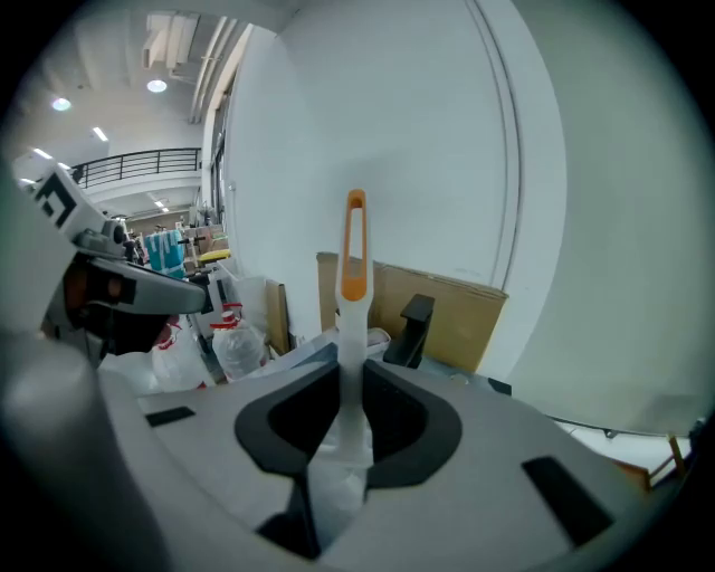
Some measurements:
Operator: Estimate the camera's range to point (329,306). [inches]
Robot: About 26.3 inches.
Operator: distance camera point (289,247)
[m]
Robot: It's about 0.783 meters away.
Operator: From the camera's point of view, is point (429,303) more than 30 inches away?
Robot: no
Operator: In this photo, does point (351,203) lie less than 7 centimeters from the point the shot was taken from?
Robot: no
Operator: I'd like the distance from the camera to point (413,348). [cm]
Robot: The depth is 27.4 centimeters.
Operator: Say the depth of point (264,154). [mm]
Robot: Its depth is about 787 millimeters.
